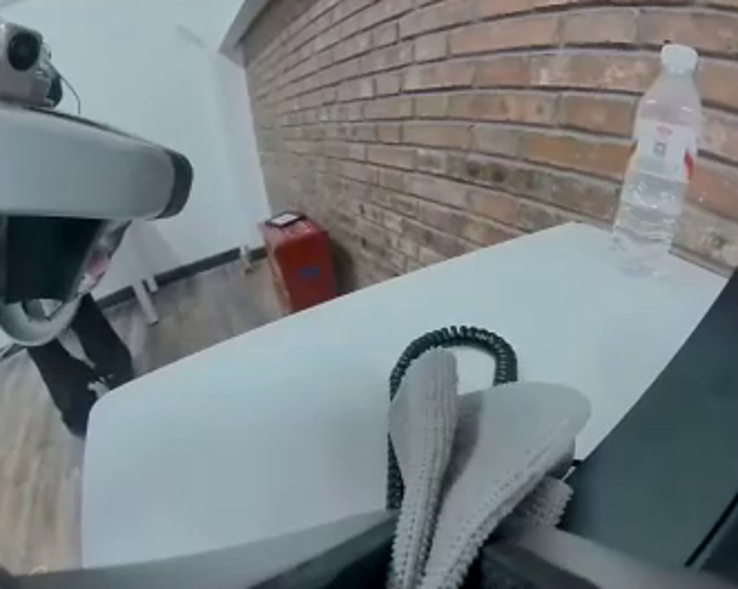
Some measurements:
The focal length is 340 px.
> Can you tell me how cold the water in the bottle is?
No, I can't tell its temperature.
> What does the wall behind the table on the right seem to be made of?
Brick.
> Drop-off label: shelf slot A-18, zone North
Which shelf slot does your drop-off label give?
A-18
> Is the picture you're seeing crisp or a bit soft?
A bit soft and blurry.
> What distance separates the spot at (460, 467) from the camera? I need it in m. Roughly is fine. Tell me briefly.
Roughly 0.09 m from the viewpoint.
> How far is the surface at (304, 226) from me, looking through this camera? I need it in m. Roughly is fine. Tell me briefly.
1.28 m or so.
